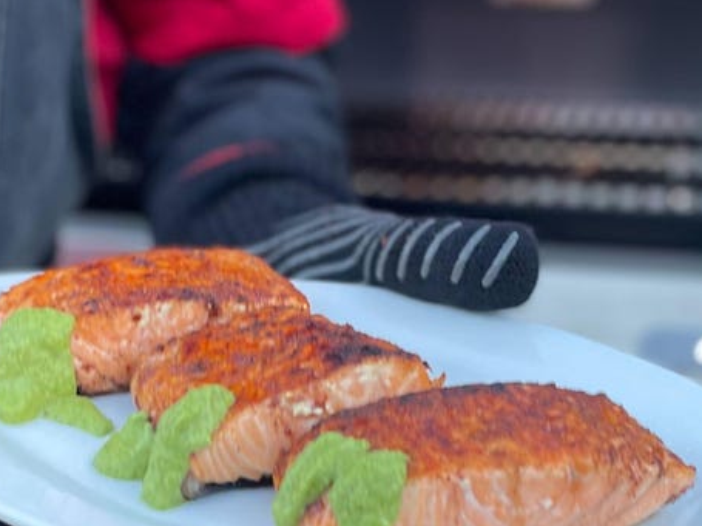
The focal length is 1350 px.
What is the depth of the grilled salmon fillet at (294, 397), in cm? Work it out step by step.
Edges: (185, 489), (419, 356)
Real size ≈ 14.3 cm
Apparent size = sqrt((419 - 185)^2 + (489 - 356)^2) = 269 px
Depth = focal length * real size / apparent size = 1350 * 14.3 / 269 = 71.8 cm
